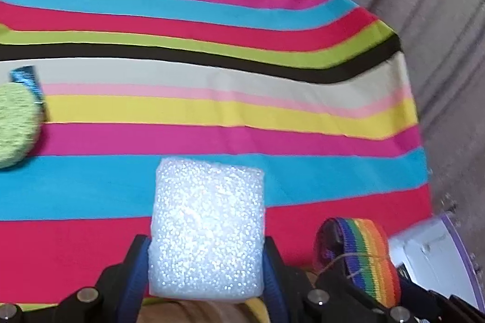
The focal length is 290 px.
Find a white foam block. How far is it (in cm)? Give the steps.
Pixel: (208, 230)
Edges: (150, 227), (264, 232)
Size in the image = sqrt((264 - 150)**2 + (232 - 227)**2) = 114 px
True size ~ 4.6 cm
Depth = focal length * true size / size in the image = 290 * 4.6 / 114 = 11.7 cm
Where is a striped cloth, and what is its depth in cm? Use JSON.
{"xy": [127, 32], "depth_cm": 40.3}
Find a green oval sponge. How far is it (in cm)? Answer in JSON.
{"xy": [7, 129], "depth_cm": 20.0}
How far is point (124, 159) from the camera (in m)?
0.254
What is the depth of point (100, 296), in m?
0.074
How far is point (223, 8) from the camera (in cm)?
51.1
